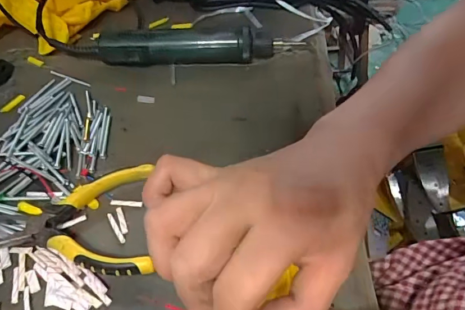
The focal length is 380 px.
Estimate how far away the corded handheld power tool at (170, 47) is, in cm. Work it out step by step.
Opposite edges: (65, 51), (302, 45)
Real size parallel to the image plane ~ 28.7 cm
Size in pixels = sqrt((302 - 65)**2 + (51 - 45)**2) = 237 px
Distance from the camera = focal length * real size / size in pixels = 380 * 28.7 / 237 = 46.0 cm
